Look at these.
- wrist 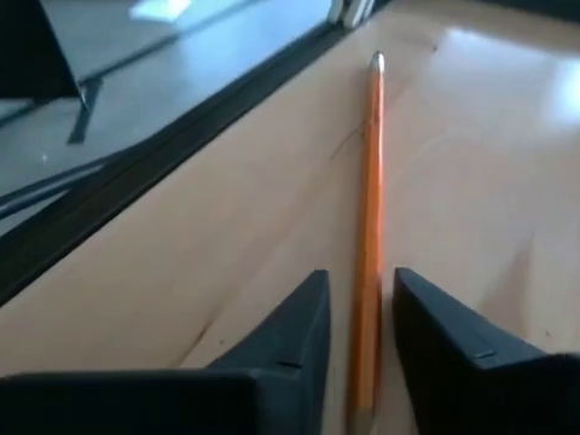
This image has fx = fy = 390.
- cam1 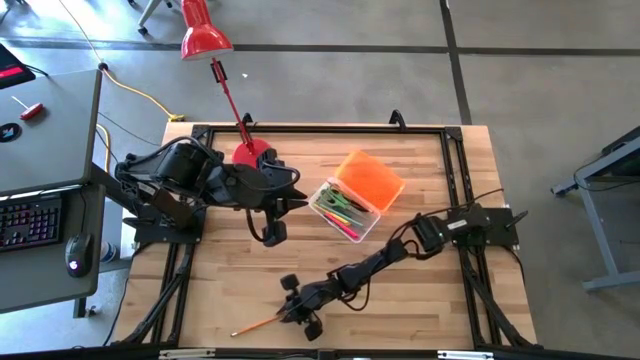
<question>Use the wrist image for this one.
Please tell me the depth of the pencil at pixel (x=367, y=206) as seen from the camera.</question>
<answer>0.099 metres</answer>
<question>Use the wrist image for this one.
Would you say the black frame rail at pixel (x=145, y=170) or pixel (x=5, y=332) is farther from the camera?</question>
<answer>the black frame rail at pixel (x=145, y=170)</answer>
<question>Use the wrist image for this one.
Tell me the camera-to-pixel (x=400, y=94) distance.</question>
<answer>0.137 metres</answer>
